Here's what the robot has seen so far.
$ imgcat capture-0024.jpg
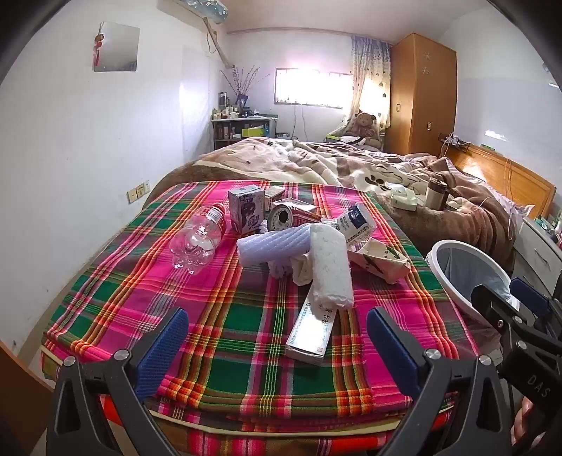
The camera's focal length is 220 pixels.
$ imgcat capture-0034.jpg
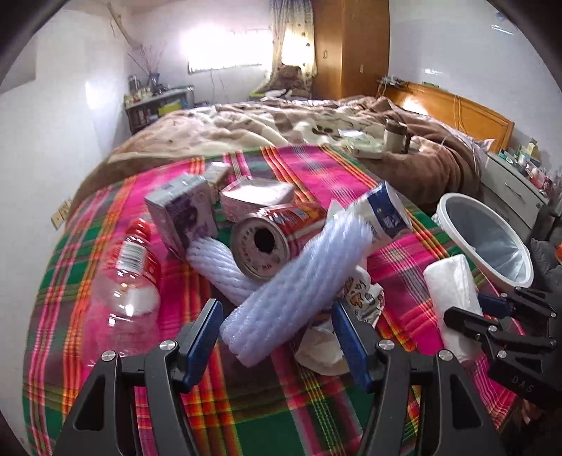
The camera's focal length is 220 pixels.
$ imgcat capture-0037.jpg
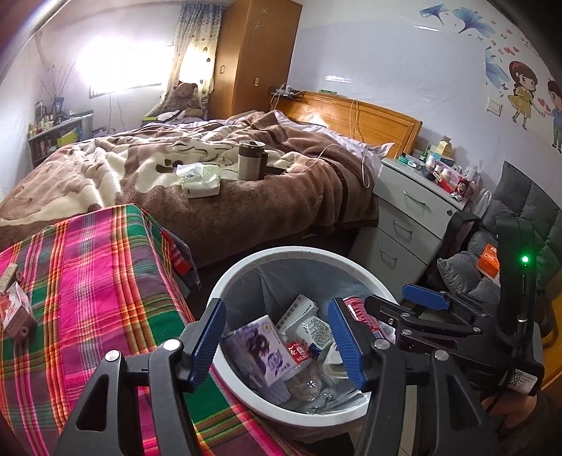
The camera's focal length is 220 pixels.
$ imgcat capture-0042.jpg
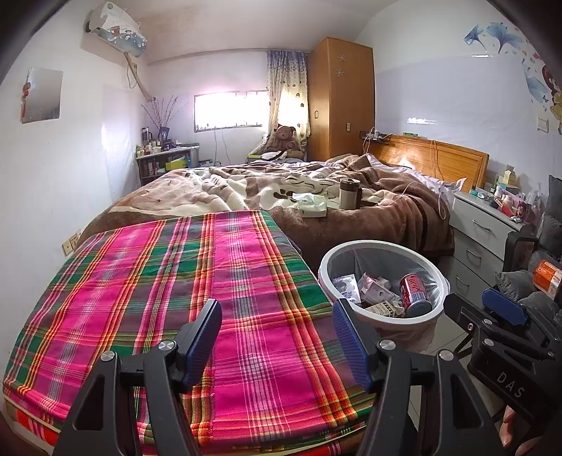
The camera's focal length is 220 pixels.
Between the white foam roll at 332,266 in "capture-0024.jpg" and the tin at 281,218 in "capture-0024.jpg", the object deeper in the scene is the tin.
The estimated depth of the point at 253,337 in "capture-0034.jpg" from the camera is 10.4 centimetres.
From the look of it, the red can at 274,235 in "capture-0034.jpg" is 13.3 centimetres from the camera.
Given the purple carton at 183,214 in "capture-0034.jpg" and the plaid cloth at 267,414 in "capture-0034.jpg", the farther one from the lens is the purple carton.
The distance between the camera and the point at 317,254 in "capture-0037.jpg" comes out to 31.3 centimetres.
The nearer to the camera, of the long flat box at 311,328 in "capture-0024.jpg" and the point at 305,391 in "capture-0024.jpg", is the point at 305,391 in "capture-0024.jpg".
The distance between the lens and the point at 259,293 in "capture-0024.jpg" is 25.7 centimetres.
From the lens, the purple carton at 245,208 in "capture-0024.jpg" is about 34.0 centimetres away.
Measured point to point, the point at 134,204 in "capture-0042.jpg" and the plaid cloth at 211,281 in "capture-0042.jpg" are 67.5 centimetres apart.
